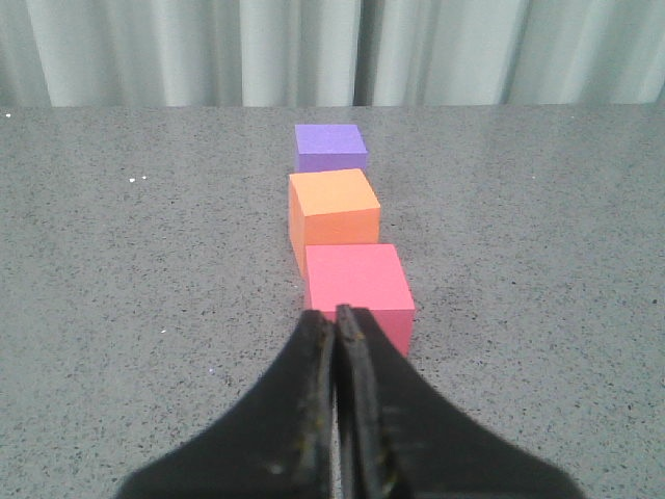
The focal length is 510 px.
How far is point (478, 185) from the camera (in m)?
0.533
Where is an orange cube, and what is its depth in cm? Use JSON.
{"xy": [334, 205], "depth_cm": 37.4}
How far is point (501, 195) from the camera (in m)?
0.519
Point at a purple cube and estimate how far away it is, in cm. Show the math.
Location: (326, 148)
Edge pixels: (296, 148), (365, 148)
Apparent span = 365 - 296 = 69 px
Physical span ≈ 6.1 cm
Depth = focal length * physical span / apparent span = 510 * 6.1 / 69 = 45.1 cm
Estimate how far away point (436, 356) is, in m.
0.348
